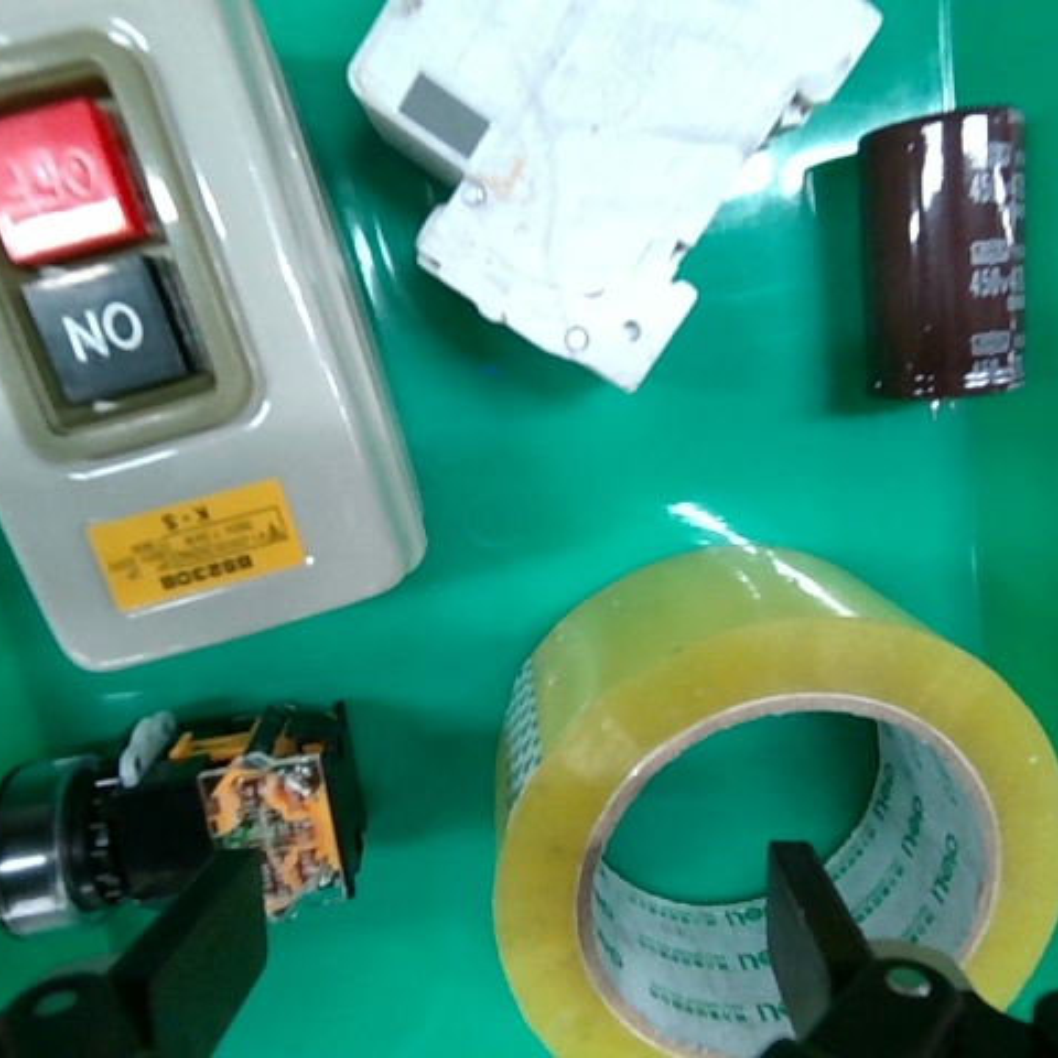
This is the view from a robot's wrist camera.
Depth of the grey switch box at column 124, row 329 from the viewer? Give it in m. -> It's about 0.120 meters away.
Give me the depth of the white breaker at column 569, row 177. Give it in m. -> It's about 0.138 meters away.
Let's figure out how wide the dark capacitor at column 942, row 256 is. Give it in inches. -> Somewhere near 1.1 inches.
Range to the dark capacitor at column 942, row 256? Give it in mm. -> It's about 156 millimeters away.
